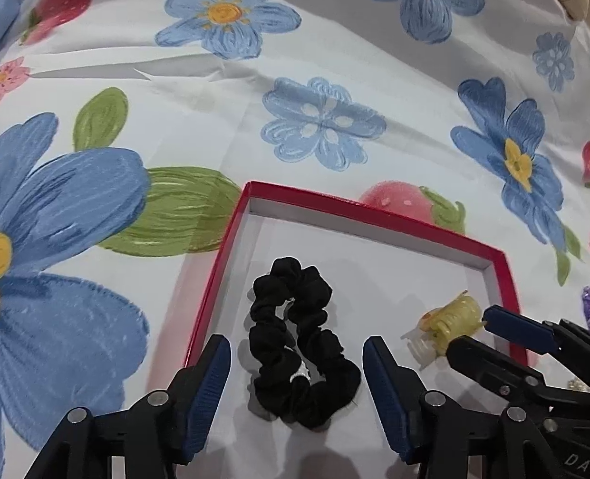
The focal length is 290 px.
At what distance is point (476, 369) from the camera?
109 millimetres

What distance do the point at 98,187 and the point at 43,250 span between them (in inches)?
2.15

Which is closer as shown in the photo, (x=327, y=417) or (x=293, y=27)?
(x=327, y=417)

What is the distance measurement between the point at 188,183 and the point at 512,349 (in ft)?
0.848

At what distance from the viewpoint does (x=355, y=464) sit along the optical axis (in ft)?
0.390

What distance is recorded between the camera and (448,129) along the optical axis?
0.963 ft

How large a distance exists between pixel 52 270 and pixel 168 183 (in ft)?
0.307

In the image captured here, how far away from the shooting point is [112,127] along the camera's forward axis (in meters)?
0.184

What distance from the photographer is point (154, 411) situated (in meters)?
0.065

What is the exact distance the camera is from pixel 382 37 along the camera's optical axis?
0.268 m

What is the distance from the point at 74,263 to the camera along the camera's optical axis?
132 mm

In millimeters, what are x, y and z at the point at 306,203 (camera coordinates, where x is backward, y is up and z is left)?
(-193, 24, -8)

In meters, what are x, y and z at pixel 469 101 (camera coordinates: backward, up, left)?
(-0.314, 0.192, -0.233)

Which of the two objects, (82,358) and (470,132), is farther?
(470,132)

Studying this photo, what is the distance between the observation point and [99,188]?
0.159 m

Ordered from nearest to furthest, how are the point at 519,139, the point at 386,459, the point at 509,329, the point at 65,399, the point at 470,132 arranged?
the point at 65,399
the point at 386,459
the point at 509,329
the point at 470,132
the point at 519,139

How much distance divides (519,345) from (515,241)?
14.9 centimetres

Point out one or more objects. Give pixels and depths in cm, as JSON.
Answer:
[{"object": "red box", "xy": [503, 278], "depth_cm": 19.2}, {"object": "black scrunchie", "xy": [303, 349], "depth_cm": 14.0}, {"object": "flowered bedsheet", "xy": [310, 116], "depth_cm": 24.5}]
